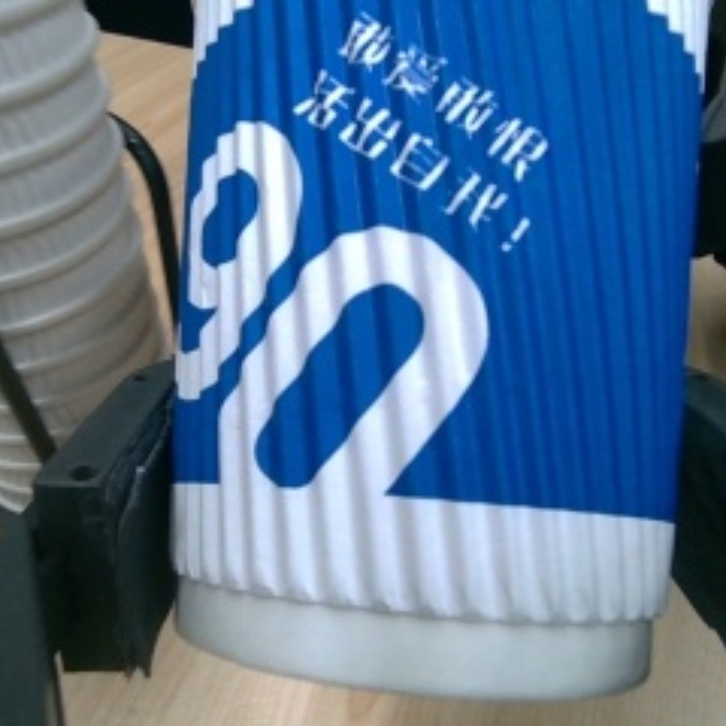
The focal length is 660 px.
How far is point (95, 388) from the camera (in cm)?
20.0
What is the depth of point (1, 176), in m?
0.15
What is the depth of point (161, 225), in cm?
20.9
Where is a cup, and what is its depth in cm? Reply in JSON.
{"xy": [440, 198], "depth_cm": 6.3}
